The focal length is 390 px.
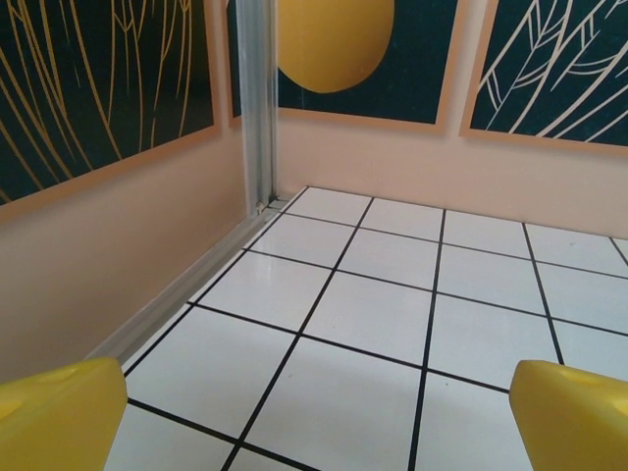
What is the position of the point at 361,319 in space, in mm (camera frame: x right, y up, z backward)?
(42, -70, -334)

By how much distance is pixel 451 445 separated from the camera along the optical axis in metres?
0.235

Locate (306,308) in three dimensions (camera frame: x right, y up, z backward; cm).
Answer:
(-0.5, -6.3, -34.3)

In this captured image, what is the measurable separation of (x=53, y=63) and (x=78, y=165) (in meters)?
0.074

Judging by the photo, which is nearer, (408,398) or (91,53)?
(408,398)

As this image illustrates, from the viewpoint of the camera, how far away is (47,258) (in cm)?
29.1

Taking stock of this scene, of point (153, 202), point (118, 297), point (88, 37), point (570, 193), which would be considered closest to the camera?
point (88, 37)

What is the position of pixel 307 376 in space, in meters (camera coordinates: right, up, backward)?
(-0.003, -0.100, -0.279)

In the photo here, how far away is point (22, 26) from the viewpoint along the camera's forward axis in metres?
0.250

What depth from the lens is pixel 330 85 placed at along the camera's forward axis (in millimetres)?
516

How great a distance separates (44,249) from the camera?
0.944ft

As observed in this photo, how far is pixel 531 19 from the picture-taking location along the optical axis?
0.413 m

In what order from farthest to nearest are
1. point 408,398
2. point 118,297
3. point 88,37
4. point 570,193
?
point 570,193
point 118,297
point 88,37
point 408,398

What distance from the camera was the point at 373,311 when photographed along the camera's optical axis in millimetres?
343

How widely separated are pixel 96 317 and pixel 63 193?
11.3 cm

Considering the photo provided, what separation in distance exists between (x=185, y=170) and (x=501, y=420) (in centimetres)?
37.5

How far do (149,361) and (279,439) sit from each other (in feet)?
0.380

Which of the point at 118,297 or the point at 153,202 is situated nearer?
the point at 118,297

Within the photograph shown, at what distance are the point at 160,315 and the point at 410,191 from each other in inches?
14.30

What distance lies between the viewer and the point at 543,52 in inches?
16.63

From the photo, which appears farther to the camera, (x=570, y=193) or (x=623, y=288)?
(x=570, y=193)

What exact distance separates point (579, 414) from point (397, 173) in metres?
0.488

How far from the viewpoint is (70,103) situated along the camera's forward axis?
0.952 ft
